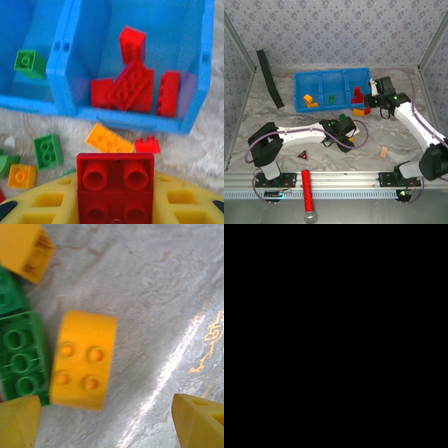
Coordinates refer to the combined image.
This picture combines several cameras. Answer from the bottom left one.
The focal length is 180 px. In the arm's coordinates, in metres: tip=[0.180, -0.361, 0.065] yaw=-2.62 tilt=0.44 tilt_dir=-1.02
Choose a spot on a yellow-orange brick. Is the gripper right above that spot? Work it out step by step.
Yellow-orange brick: pixel (83, 359)
Spot straight below the gripper: (105, 396)
Error right in the picture ≈ -0.013 m
Error up in the picture ≈ 0.022 m
Picture right, in the arm's axes = (cos(yaw), sin(yaw)) = (cos(-2.62), sin(-2.62)) = (-0.867, -0.498)
Picture up, in the arm's axes = (-sin(yaw), cos(yaw)) = (0.498, -0.867)
Move = error right × picture right + error up × picture up = -0.013 × (-0.867, -0.498) + 0.022 × (0.498, -0.867) = (0.022, -0.013) m
Goal = tip + move = (0.180, -0.361) + (0.022, -0.013) = (0.202, -0.374) m
Distance to move = √(0.022² + (-0.013)²) = 0.026 m
Lined up (within 0.02 m)? 0.026 ≥ 0.02, so no
